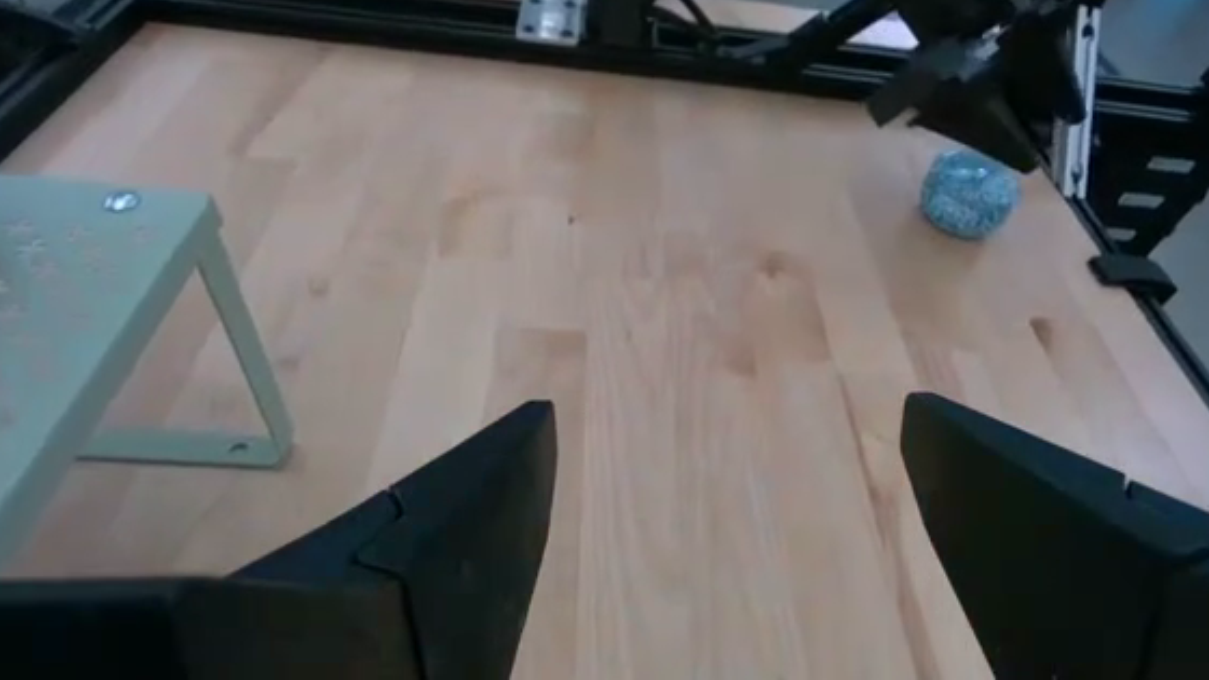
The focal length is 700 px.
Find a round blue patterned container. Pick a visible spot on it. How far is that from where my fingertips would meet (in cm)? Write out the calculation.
Where the fingertips would meet: pixel (725, 420), depth ~ 11.0 cm
Round blue patterned container: pixel (968, 184), depth ~ 47.8 cm
Ahead = object depth - fingertip depth = 47.8 - 11.0 = 36.8 cm
Right of the fingertips ~ 20.1 cm
Down from the fingertips ~ -9.7 cm
Total distance = sqrt(ahead**2 + right**2 + down**2) = sqrt(36.8**2 + 20.1**2 + (-9.7)**2) = 43.0 cm
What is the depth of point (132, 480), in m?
0.290
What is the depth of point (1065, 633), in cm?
7.1
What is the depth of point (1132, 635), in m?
0.062
